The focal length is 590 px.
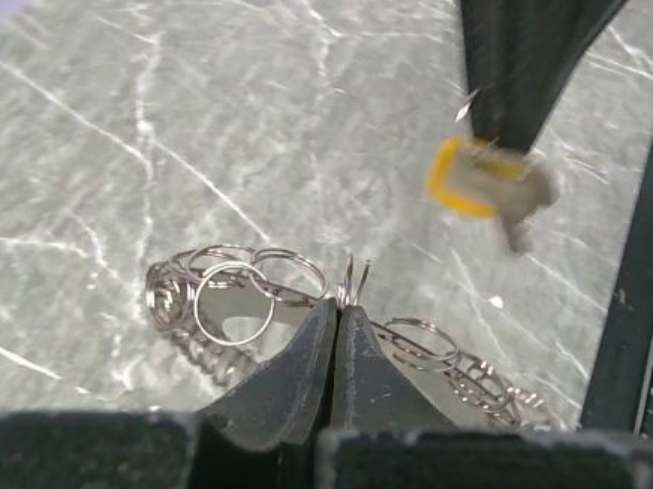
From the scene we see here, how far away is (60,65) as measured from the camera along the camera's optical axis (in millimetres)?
637

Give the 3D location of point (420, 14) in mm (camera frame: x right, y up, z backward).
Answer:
(100, 244, -614)

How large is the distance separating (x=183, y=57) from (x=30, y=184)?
19.9 cm

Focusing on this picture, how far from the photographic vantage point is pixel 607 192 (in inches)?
17.69

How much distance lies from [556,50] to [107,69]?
23.00 inches

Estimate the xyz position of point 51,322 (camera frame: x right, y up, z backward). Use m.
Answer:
(-0.203, -0.058, -0.447)

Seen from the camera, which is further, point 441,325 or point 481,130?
point 441,325

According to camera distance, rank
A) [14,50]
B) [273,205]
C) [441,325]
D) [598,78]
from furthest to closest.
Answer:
[14,50] → [598,78] → [273,205] → [441,325]

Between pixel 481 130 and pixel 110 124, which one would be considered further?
pixel 110 124

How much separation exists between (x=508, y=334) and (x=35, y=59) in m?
0.569

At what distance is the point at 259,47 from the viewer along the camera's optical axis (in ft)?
2.011

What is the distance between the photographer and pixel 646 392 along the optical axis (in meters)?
0.356

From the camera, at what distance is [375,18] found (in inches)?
24.40

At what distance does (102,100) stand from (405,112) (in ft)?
0.980

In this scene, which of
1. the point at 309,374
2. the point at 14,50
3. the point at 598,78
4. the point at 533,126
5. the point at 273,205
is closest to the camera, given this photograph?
the point at 309,374

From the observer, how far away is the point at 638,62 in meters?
0.533

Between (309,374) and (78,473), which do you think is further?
(309,374)

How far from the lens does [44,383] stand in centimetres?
41.8

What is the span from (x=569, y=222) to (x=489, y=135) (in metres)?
0.339

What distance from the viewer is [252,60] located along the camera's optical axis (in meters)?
0.601

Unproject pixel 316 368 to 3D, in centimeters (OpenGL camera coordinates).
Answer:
(-0.2, -2.1, -10.1)

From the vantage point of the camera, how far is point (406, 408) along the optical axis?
3.23 inches

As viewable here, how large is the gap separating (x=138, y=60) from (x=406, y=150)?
312mm
